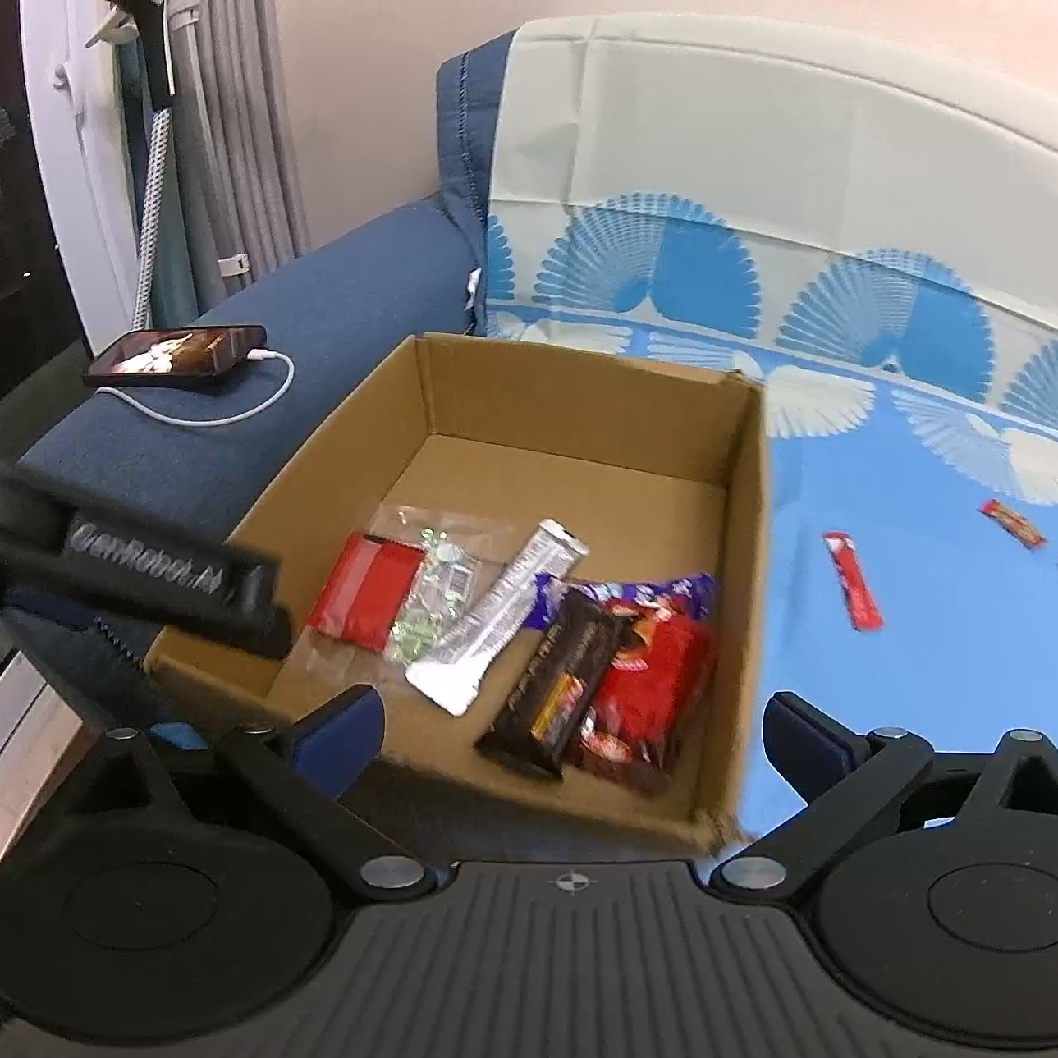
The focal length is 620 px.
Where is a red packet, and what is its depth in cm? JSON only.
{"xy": [364, 592], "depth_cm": 38.1}
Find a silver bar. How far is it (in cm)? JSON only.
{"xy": [499, 616], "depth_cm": 38.8}
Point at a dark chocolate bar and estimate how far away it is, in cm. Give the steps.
Position in the image: (561, 674)
Opposite edges: (525, 670), (590, 704)
Span in the image = √((590 - 525)² + (704 - 670)²) = 73 px
True span ≈ 4.2 cm
Depth = focal length · true span / span in the image = 620 · 4.2 / 73 = 35.7 cm
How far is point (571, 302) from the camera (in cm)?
71.7
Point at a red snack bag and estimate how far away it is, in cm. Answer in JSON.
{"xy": [651, 690], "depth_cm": 34.8}
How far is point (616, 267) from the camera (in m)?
0.680
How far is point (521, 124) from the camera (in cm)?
59.6
